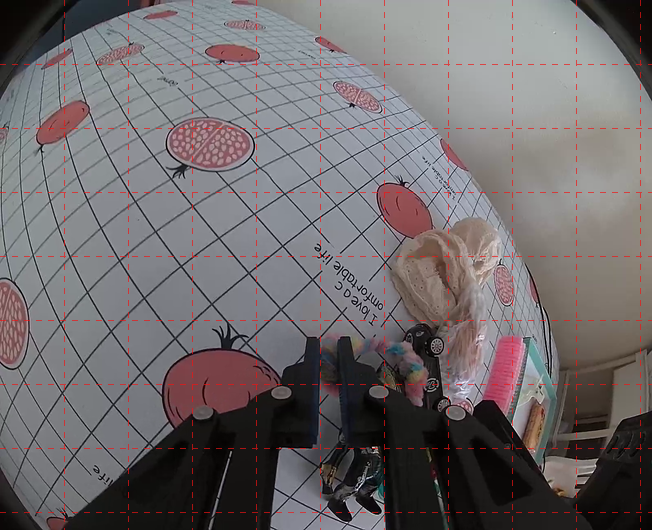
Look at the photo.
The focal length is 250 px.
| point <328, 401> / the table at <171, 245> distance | 0.13 m |
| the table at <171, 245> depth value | 0.13 m |
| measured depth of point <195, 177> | 0.14 m |
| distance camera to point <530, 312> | 0.32 m |
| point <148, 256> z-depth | 0.12 m |
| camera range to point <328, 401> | 0.14 m |
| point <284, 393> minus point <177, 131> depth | -0.07 m |
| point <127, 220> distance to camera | 0.12 m |
